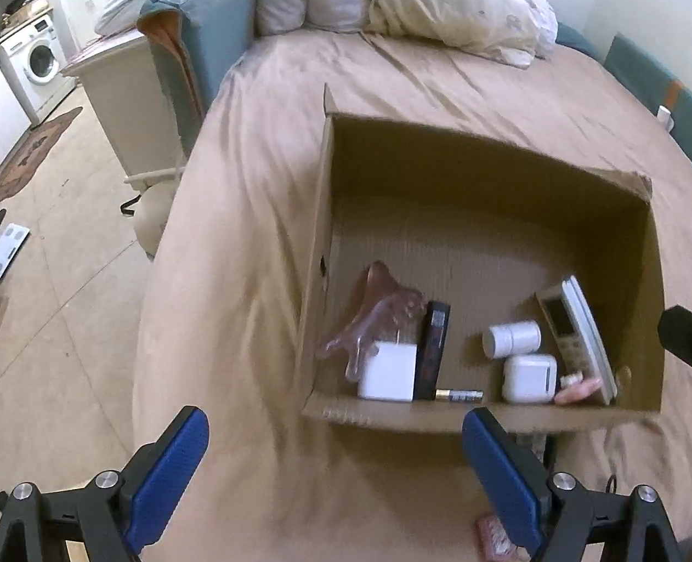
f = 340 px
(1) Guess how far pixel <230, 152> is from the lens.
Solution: ~395 mm.
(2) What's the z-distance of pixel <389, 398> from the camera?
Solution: ~233 mm.
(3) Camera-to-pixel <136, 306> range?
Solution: ~791 mm.
